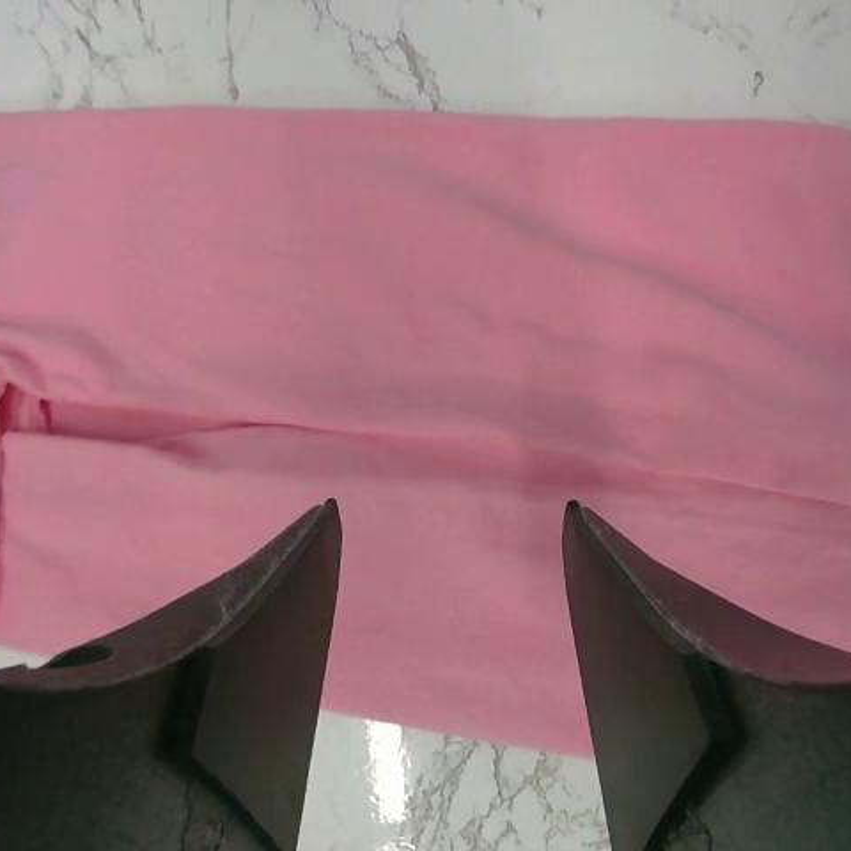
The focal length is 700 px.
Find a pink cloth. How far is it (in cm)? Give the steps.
Pixel: (183, 327)
Edges: (456, 731), (464, 118)
Size in pixels = √((464 - 456)² + (731 - 118)²) = 613 px
Actual size ≈ 23.0 cm
Depth = focal length × actual size / size in pixels = 700 × 23.0 / 613 = 26.3 cm
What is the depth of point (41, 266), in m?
0.296
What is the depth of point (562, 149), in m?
0.258
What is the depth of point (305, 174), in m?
0.277
